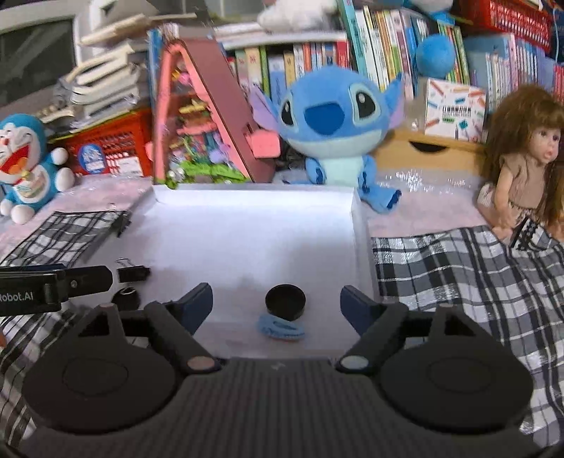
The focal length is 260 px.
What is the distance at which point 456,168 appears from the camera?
1.193 feet

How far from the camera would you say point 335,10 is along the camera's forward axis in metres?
0.34

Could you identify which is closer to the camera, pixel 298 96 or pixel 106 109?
pixel 298 96

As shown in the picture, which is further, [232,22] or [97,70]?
[232,22]

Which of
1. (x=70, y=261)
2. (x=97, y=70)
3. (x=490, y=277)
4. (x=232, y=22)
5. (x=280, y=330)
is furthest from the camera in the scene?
(x=232, y=22)

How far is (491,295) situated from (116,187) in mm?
598

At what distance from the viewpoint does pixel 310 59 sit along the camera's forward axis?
36.3cm

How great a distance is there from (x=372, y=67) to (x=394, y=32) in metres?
0.08

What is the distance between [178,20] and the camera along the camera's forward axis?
370 millimetres

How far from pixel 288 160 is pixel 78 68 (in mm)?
471

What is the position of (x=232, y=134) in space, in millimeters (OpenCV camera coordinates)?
(-60, -116, 320)

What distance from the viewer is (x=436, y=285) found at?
0.21 metres

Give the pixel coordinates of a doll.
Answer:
(525, 159)

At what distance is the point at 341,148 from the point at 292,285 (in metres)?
0.17

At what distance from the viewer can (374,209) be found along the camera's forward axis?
33.1cm

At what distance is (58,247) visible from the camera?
29.5cm

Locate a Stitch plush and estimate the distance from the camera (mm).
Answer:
(335, 123), 277 mm

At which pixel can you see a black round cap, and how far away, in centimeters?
[286,301], 21.0 centimeters

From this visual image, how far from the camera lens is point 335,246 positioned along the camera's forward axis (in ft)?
0.90

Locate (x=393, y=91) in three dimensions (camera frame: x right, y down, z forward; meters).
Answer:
(0.156, -0.183, 0.303)
